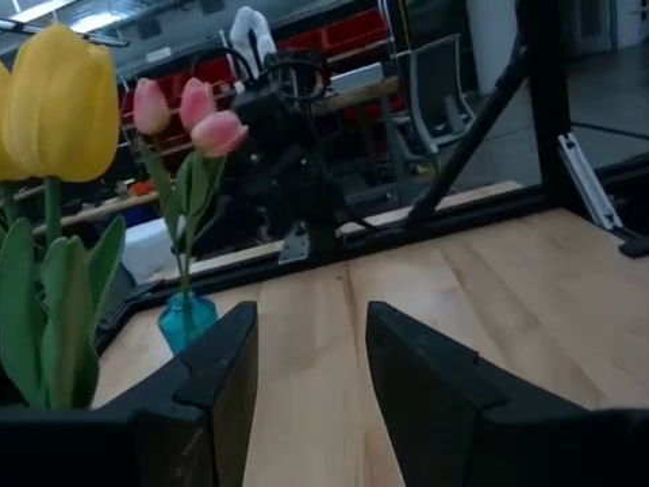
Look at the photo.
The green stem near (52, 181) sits 3.7 inches from the gripper's fingertips.
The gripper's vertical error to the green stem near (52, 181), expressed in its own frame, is 1.1 inches up.
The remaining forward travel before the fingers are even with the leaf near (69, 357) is 0.8 inches.
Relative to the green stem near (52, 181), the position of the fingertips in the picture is lower.
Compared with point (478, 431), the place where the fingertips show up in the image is higher.
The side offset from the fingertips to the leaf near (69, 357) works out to 3.0 inches left.
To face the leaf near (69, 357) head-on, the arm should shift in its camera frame down.
